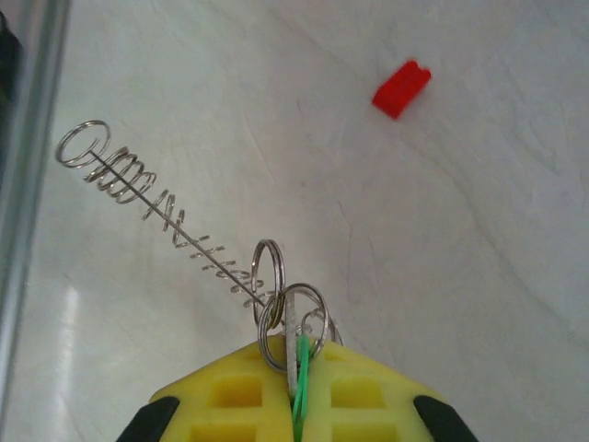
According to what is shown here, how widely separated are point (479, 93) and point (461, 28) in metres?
0.112

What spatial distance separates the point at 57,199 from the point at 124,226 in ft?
0.179

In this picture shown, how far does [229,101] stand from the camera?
33.4 cm

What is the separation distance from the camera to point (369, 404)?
0.070 meters

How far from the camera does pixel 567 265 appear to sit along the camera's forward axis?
31.3 centimetres

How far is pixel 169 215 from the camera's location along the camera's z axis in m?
0.271

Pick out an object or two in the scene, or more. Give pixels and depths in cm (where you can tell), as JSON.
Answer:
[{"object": "pale marbled table", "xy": [460, 276], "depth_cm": 29.1}, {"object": "limp silvery wire keyring", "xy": [195, 241]}]

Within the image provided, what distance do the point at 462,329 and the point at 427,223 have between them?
0.292ft

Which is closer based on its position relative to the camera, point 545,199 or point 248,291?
point 248,291

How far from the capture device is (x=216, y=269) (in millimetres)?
262

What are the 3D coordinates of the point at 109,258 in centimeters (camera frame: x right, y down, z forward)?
(-12.7, 2.5, 25.3)

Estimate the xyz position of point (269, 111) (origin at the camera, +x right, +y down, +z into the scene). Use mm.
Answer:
(-20, -103, 336)

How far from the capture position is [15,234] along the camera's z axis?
24.9cm

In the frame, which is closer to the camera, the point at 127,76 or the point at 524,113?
the point at 127,76

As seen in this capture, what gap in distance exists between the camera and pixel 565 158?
1.220 ft

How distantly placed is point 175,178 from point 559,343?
0.328 metres

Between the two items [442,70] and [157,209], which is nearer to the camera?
[157,209]

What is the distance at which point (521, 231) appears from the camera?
0.321 metres
